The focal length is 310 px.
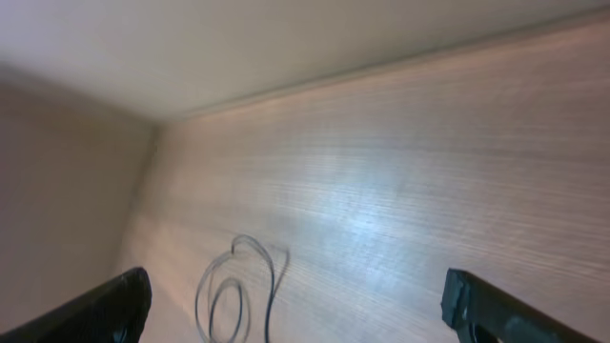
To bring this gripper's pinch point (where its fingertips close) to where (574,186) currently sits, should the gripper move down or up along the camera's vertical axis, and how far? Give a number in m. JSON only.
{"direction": "up", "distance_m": 0.025}

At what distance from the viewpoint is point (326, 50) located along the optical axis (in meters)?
0.376

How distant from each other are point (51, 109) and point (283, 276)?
33.41 inches

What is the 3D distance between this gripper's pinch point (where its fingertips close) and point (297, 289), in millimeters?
269

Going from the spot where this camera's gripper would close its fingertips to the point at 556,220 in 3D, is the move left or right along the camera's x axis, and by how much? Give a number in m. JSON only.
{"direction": "right", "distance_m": 0.166}

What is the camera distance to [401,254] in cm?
27.0

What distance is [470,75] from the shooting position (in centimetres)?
27.0

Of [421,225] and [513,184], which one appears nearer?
[513,184]

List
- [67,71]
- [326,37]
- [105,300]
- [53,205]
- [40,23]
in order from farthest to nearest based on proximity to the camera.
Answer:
[53,205] → [67,71] → [40,23] → [326,37] → [105,300]

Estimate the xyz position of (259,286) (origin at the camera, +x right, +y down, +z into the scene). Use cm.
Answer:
(-5.4, 14.8, 39.5)

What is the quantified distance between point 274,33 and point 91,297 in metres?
0.354

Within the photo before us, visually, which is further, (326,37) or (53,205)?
(53,205)

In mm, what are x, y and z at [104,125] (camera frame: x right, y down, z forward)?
(-581, -134, 902)

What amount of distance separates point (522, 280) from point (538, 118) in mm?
116

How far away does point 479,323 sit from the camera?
79 mm

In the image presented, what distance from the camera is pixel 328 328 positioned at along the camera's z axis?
0.303 metres

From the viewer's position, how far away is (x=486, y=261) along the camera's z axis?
0.222 metres

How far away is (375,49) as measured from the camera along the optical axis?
34.7 cm

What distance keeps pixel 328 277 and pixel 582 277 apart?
20.2 centimetres

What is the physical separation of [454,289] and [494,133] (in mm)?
196

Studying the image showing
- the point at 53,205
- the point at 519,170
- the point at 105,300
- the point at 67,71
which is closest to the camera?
the point at 105,300

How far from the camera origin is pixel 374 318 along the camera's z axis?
272 millimetres

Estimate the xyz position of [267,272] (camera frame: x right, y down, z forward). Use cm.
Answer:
(-4.4, 13.0, 39.1)

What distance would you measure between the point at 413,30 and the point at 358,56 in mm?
75

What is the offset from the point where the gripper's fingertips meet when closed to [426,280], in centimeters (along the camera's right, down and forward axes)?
(10.1, 5.4, 15.4)

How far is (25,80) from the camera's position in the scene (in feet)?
2.584

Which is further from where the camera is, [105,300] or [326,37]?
[326,37]
